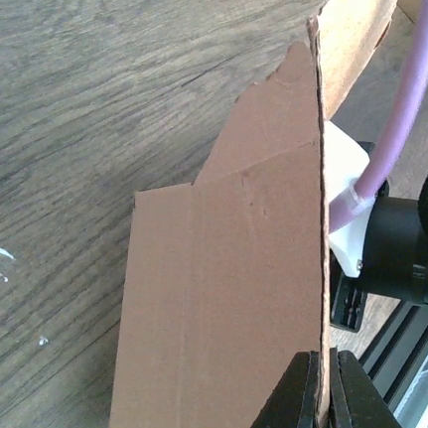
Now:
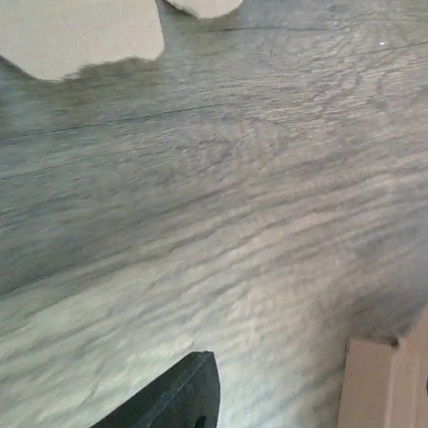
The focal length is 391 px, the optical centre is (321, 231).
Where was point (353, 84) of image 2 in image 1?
[76, 6]
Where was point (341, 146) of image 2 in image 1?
[80, 56]
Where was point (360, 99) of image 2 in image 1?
[88, 17]
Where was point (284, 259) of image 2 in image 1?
[55, 146]
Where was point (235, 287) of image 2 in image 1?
[18, 173]
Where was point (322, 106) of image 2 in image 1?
[52, 28]
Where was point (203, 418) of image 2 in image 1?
on the gripper
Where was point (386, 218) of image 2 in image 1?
[138, 103]
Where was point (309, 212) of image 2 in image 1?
[66, 109]
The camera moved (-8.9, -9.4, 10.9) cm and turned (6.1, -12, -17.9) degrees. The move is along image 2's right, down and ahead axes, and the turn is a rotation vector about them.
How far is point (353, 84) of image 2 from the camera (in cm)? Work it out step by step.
Match in image 1: (76, 6)
Lens distortion: small
Corrected for the turn = (76, 6) rotated by (-6.1, 12, 17.9) degrees = (249, 30)
Shift in x = 249 - 353 = -104 px
Pixels from centre = 249 - 321 = -72 px
Depth = (focal length * move right - pixels from centre * move ahead) / shift = (391 * (-8.9) - (-72) * 10.9) / (-104) = (-3479.9 - (-784.8)) / (-104) = -2695.1 / (-104) = 25.9 cm
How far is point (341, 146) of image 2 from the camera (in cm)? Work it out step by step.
Match in image 1: (80, 56)
Lens distortion: small
Corrected for the turn = (80, 56) rotated by (-6.1, 12, 17.9) degrees = (237, 70)
Shift in x = 237 - 341 = -104 px
Pixels from centre = 237 - 321 = -84 px
Depth = (focal length * move right - pixels from centre * move ahead) / shift = (391 * (-8.9) - (-84) * 10.9) / (-104) = (-3479.9 - (-915.6)) / (-104) = -2564.3 / (-104) = 24.7 cm
